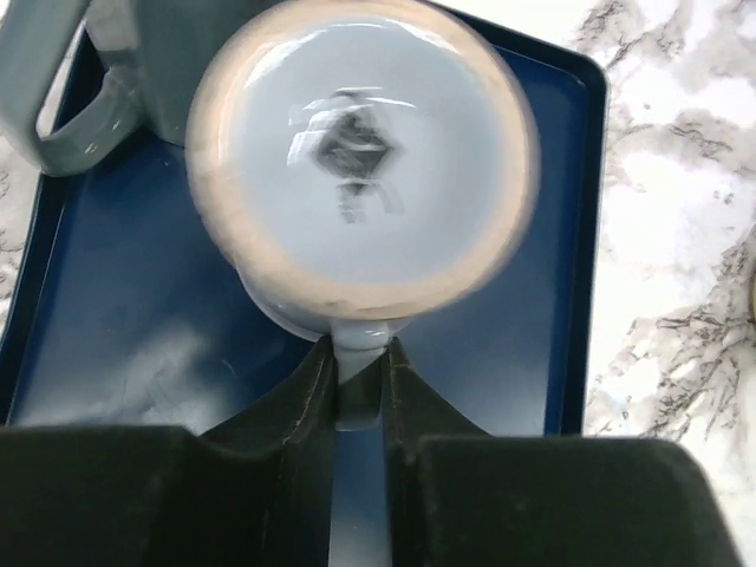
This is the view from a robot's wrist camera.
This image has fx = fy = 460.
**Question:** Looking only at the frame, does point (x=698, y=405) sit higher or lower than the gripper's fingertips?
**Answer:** Lower.

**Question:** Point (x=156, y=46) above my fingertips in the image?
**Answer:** Yes.

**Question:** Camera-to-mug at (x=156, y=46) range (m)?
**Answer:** 0.115 m.

